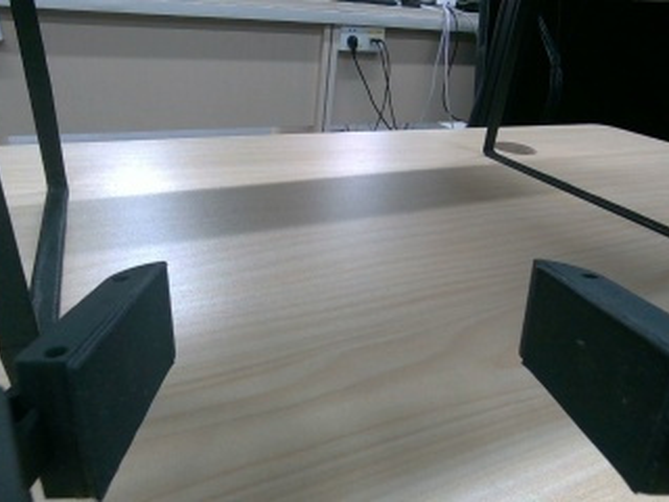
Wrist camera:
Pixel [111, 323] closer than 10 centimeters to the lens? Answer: Yes.
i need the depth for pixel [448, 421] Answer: About 0.197 meters.
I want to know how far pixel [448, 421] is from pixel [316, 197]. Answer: That's roughly 0.249 meters.
